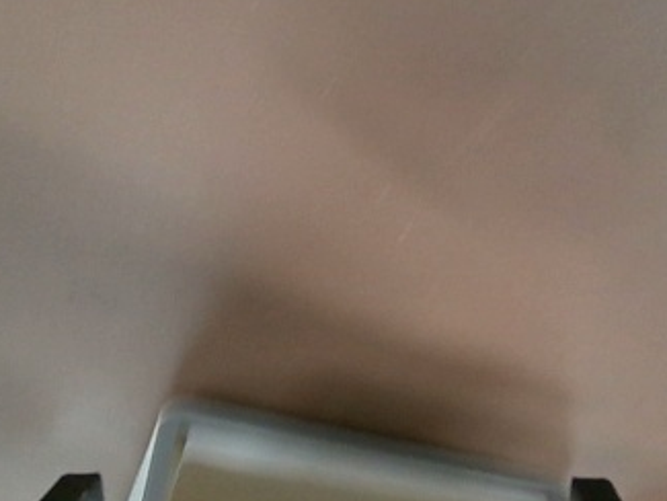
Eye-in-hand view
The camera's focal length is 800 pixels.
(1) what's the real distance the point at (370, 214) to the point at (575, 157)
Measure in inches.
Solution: I get 3.4 inches.
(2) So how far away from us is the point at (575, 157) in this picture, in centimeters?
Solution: Around 28.7 centimeters.
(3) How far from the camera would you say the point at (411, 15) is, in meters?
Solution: I'd say 0.247 meters.
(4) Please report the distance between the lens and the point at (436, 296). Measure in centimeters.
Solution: The camera is 37.4 centimeters from the point at (436, 296).
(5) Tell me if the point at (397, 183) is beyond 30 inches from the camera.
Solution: nope
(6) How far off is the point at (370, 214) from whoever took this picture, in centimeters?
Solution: 33.0 centimeters from the camera.
